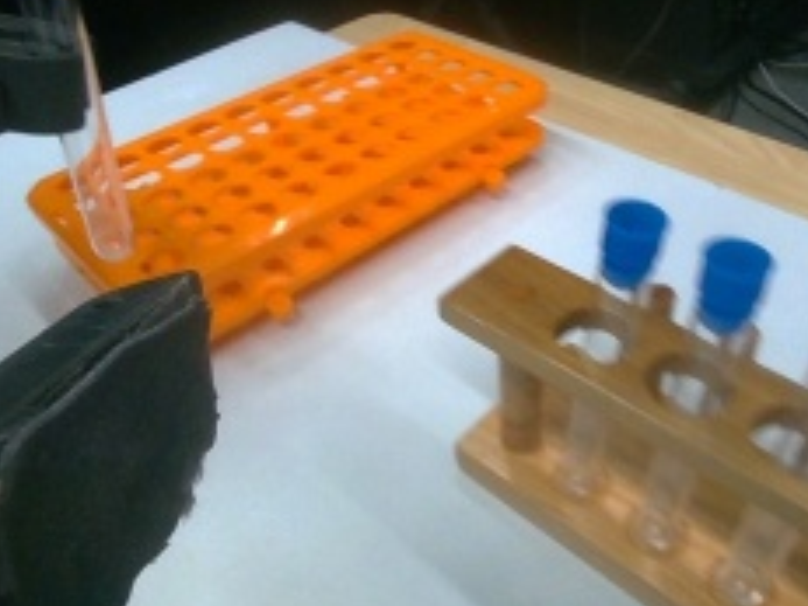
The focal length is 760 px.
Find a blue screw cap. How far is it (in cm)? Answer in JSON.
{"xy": [634, 229], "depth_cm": 18.5}
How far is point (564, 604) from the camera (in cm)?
23.9
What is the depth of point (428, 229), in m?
0.395
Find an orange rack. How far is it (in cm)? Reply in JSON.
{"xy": [278, 183], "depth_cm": 34.8}
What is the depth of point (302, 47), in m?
0.586
